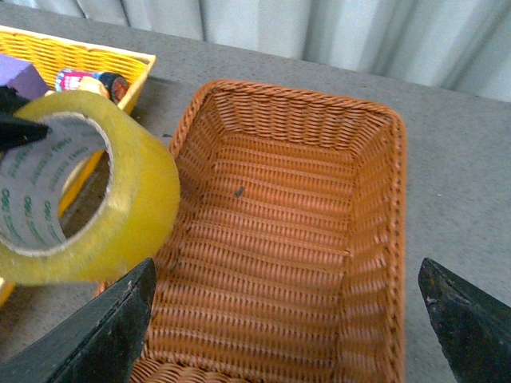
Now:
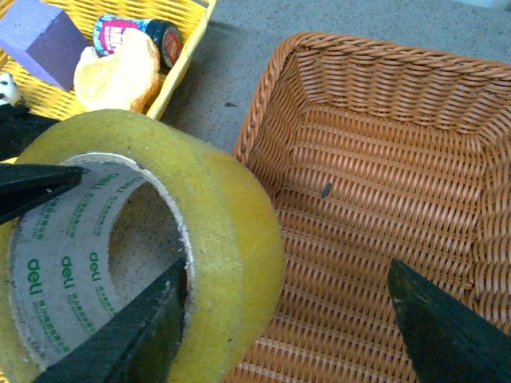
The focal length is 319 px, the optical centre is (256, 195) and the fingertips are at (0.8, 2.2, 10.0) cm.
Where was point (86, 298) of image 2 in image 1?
[40, 227]
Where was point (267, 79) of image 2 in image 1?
[190, 110]
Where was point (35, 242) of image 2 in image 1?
[8, 178]
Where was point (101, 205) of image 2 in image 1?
[57, 166]
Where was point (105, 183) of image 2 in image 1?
[61, 147]
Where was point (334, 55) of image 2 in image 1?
[241, 95]
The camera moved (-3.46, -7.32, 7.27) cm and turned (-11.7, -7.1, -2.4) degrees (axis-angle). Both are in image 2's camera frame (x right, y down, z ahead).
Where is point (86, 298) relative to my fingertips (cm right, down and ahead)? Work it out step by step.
In image 1: (40, 227)
Lens distortion: small
Without the rotation = (40, 227) rotated by (11.7, 7.1, 2.4) degrees = (93, 154)
Disparity in y = 154 − 298 = -144 px
Pixels from centre = 154 − 195 = -41 px
Depth = (focal length × move down − pixels from centre × move ahead) ÷ disparity = (319 × (-7.32) − (-41) × 7.27) ÷ (-144) = (-2335.08 − (-298.07)) ÷ (-144) = -2037.01 ÷ (-144) = 14.1 cm
Right of the camera = (x − centre x) × depth ÷ focal length = (86 − 256) × 14.1 ÷ 319 = -7.5 cm
Down from the camera = (y − centre y) × depth ÷ focal length = (298 − 195) × 14.1 ÷ 319 = 4.6 cm
From the fingertips = (right, down, depth) − fingertips = (-7.5, 4.6, 14.1) − (0.8, 2.2, 10.0) = (-8.3, 2.4, 4.1) cm
Between the fingers? no
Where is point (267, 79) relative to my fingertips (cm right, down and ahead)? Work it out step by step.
In image 1: (190, 110)
Lens distortion: small
Without the rotation = (190, 110) rotated by (11.7, 7.1, 2.4) degrees = (232, 35)
Disparity in y = 35 − 79 = -44 px
Pixels from centre = 35 − 195 = -160 px
Depth = (focal length × move down − pixels from centre × move ahead) ÷ disparity = (319 × (-7.32) − (-160) × 7.27) ÷ (-44) = (-2335.08 − (-1163.2)) ÷ (-44) = -1171.88 ÷ (-44) = 26.6 cm
Right of the camera = (x − centre x) × depth ÷ focal length = (267 − 256) × 26.6 ÷ 319 = 0.9 cm
Down from the camera = (y − centre y) × depth ÷ focal length = (79 − 195) × 26.6 ÷ 319 = -9.7 cm
From the fingertips = (right, down, depth) − fingertips = (0.9, -9.7, 26.6) − (0.8, 2.2, 10.0) = (0.1, -11.9, 16.6) cm
Between the fingers? no
